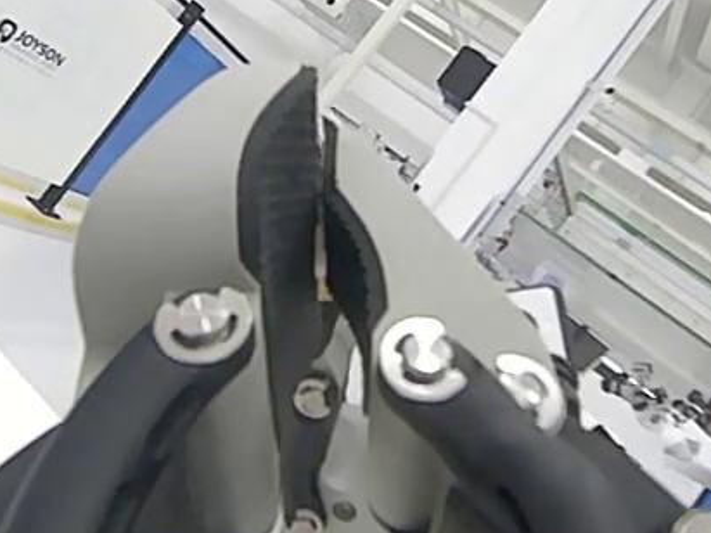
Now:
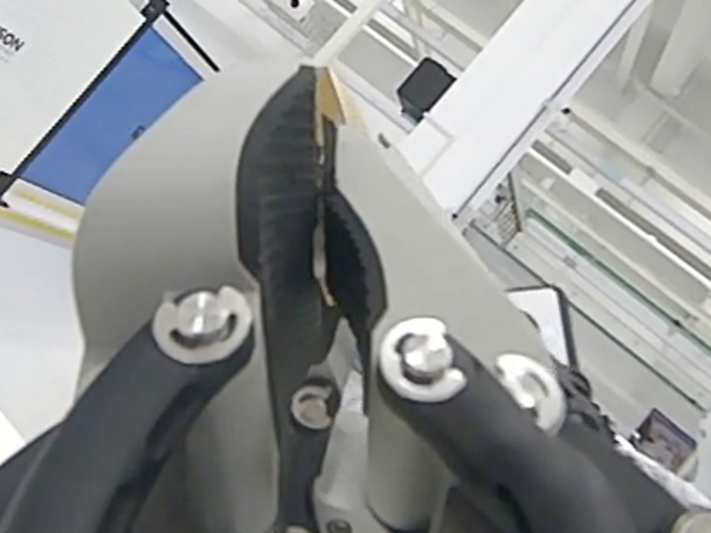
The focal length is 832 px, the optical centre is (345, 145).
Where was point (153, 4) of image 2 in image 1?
[188, 10]
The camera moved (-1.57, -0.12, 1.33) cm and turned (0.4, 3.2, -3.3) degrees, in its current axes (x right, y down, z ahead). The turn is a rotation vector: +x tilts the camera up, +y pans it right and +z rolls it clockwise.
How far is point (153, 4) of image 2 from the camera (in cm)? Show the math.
Same point in image 1: (188, 10)
Lens distortion: small
Corrected for the turn = (188, 10) rotated by (-0.4, -3.2, 3.3) degrees = (148, 4)
Shift in x = 148 - 153 = -5 px, too small to triangulate
Depth by eye ≈ 371.6 cm
